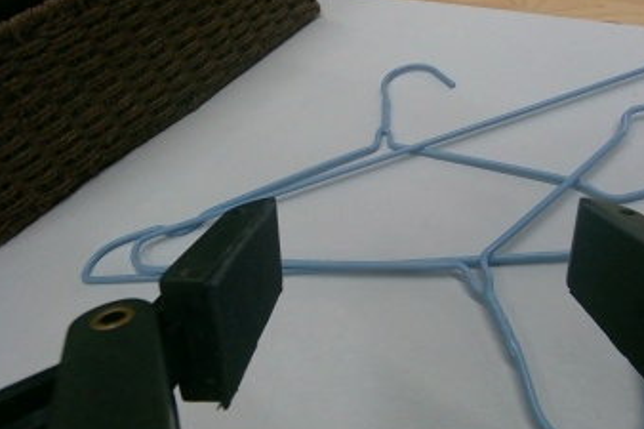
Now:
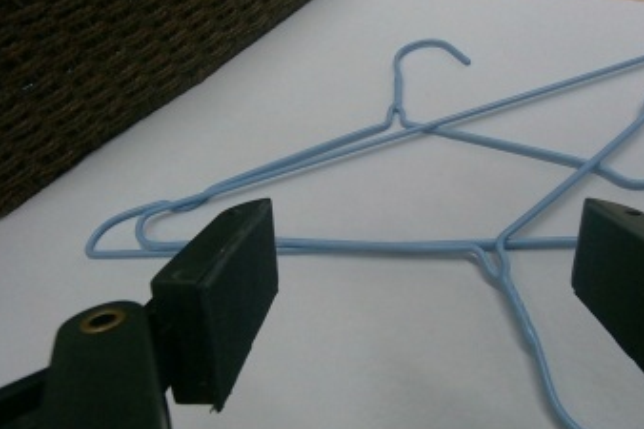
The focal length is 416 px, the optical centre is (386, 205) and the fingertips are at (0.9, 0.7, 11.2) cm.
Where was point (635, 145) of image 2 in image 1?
[612, 162]
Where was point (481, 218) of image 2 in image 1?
[465, 236]
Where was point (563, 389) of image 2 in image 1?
[546, 401]
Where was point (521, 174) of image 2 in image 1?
[503, 192]
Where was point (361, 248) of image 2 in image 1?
[351, 268]
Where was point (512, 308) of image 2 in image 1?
[496, 322]
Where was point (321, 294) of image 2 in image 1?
[313, 313]
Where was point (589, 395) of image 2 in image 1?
[572, 406]
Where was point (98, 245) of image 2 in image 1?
[94, 270]
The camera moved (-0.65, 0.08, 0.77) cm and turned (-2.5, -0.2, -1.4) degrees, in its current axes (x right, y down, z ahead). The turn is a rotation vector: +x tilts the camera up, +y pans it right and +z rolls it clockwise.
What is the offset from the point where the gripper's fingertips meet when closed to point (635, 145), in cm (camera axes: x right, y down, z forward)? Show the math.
Match in image 1: (612, 162)
Lens distortion: small
Corrected for the turn = (612, 162) rotated by (2.5, 0.2, 1.4) degrees = (616, 149)
Disparity in x = 616 - 635 = -19 px
Pixels from centre = 616 - 386 = 230 px
Depth = (focal length * move right - pixels from centre * move ahead) / disparity = (416 * (-0.65) - 230 * 0.77) / (-19) = (-270.4 - 177.1) / (-19) = -447.5 / (-19) = 23.6 cm
Right of the camera = (x - centre x) * depth / focal length = (635 - 386) * 23.6 / 416 = 14.1 cm
Down from the camera = (y - centre y) * depth / focal length = (145 - 205) * 23.6 / 416 = -3.4 cm
Offset = (right, down, depth) - fingertips = (14.1, -3.4, 23.6) - (0.9, 0.7, 11.2) = (13.2, -4.1, 12.4) cm
Between the fingers? no
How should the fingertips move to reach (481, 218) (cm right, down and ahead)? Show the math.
Match in image 1: (465, 236)
Lens distortion: small
Corrected for the turn = (465, 236) rotated by (2.5, 0.2, 1.4) degrees = (466, 220)
Disparity in x = 466 - 481 = -15 px
Pixels from centre = 466 - 386 = 80 px
Depth = (focal length * move right - pixels from centre * move ahead) / disparity = (416 * (-0.65) - 80 * 0.77) / (-15) = (-270.4 - 61.6) / (-15) = -332 / (-15) = 22.1 cm
Right of the camera = (x - centre x) * depth / focal length = (481 - 386) * 22.1 / 416 = 5.0 cm
Down from the camera = (y - centre y) * depth / focal length = (218 - 205) * 22.1 / 416 = 0.7 cm
Offset = (right, down, depth) - fingertips = (5.0, 0.7, 22.1) - (0.9, 0.7, 11.2) = (4.1, 0.0, 10.9) cm
Between the fingers? no
